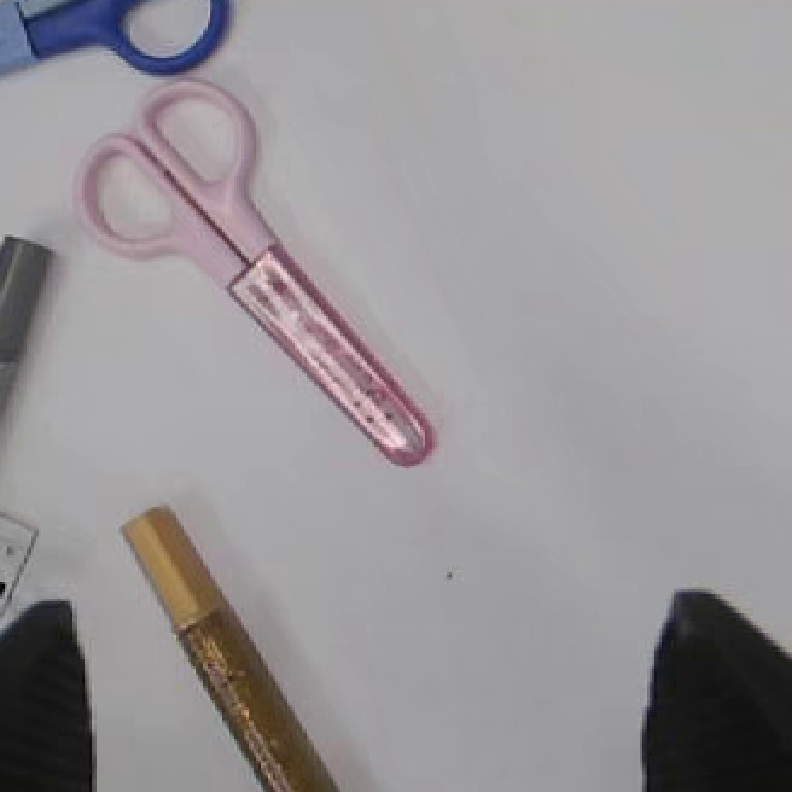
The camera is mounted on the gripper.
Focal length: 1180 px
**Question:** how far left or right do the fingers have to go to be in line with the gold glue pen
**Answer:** 2.0 centimeters to the left

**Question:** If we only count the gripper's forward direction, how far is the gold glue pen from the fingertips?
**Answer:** 14.3 centimeters

